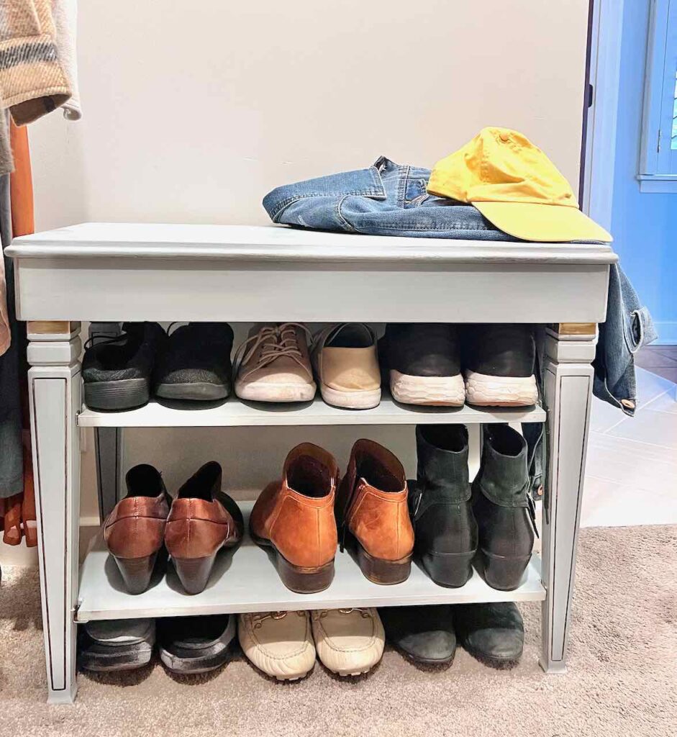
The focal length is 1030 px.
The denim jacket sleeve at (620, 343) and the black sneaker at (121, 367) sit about 562 millimetres from each other.
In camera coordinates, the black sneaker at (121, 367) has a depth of 1161 millimetres.
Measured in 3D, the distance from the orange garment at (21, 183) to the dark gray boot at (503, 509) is 669 millimetres.
